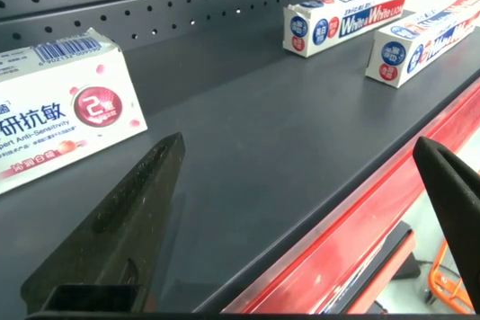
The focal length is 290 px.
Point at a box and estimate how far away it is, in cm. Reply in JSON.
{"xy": [65, 111], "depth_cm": 18.8}
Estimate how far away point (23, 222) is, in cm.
17.1
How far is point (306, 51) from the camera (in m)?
0.324
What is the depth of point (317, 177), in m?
0.197
